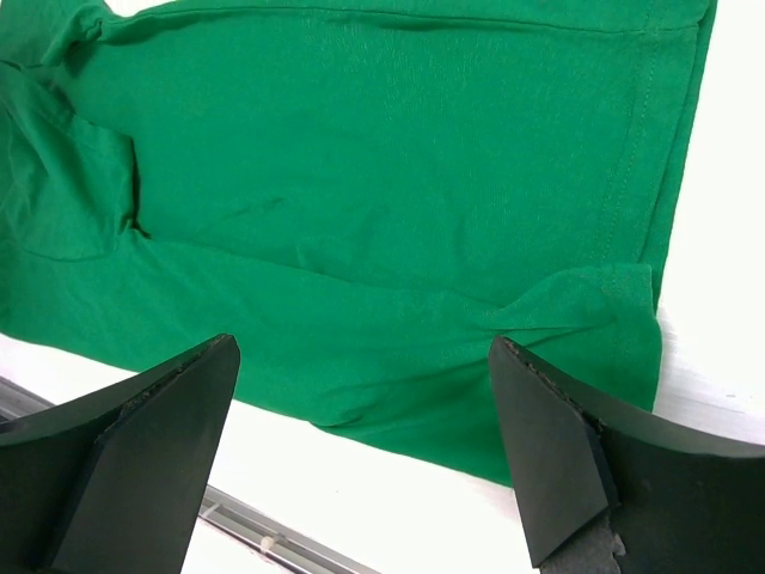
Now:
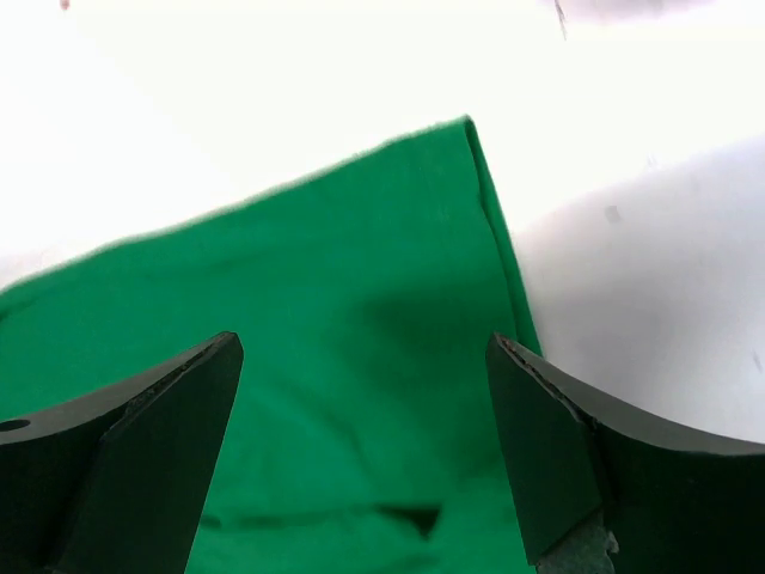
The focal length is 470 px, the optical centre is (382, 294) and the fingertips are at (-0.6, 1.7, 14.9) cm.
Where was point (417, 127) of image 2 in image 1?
out of view
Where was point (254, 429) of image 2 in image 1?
[376, 184]
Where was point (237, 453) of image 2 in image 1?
[348, 201]
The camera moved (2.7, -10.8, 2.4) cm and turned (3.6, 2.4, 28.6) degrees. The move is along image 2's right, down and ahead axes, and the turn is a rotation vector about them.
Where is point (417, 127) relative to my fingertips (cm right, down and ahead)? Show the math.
Same point in image 1: out of view, so can't triangulate
Depth ≈ 18.5 cm
Right of the camera = (x - centre x) · depth / focal length = (417 - 382) · 18.5 / 470 = 1.4 cm
Down from the camera = (y - centre y) · depth / focal length = (127 - 294) · 18.5 / 470 = -6.6 cm
From the fingertips = (right, down, depth) - fingertips = (1.4, -6.6, 18.5) - (-0.6, 1.7, 14.9) = (2.0, -8.3, 3.6) cm
Between the fingers? no
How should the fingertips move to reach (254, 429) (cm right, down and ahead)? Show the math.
Same point in image 1: (376, 184)
Lens distortion: small
With the camera's turn undone = (376, 184) rotated by (-3.6, -2.4, -28.6) degrees = (313, 234)
Parallax in y = 234 - 429 = -195 px
Pixels from centre = 234 - 294 = -60 px
Depth = (focal length · move down - pixels from centre · move ahead) / parallax = (470 · (-10.8) - (-60) · 2.4) / (-195) = (-5076 - (-144)) / (-195) = -4932 / (-195) = 25.3 cm
Right of the camera = (x - centre x) · depth / focal length = (254 - 382) · 25.3 / 470 = -6.9 cm
Down from the camera = (y - centre y) · depth / focal length = (429 - 294) · 25.3 / 470 = 7.3 cm
From the fingertips = (right, down, depth) - fingertips = (-6.9, 7.3, 25.3) - (-0.6, 1.7, 14.9) = (-6.3, 5.6, 10.4) cm
Between the fingers? no
